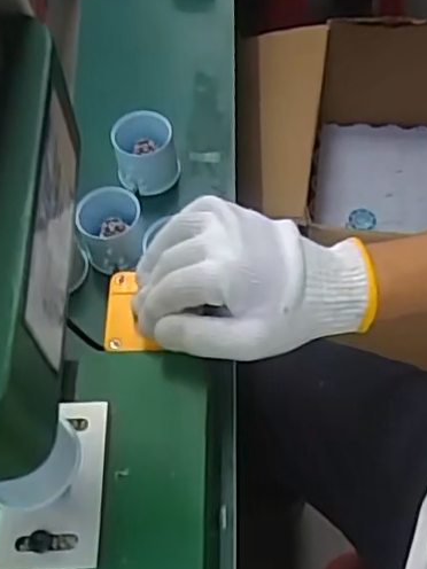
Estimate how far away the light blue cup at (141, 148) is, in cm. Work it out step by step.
Edges: (145, 110), (145, 197)
True size ≈ 7.6 cm
Size in pixels = 197 - 110 = 87 px
Focal length ≈ 690 px
Distance = focal length × true size / size in pixels = 690 × 7.6 / 87 = 60.3 cm
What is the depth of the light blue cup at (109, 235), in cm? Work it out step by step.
Edges: (109, 185), (109, 275)
True size ≈ 7.2 cm
Size in pixels = 275 - 185 = 90 px
Distance = focal length × true size / size in pixels = 690 × 7.2 / 90 = 55.2 cm
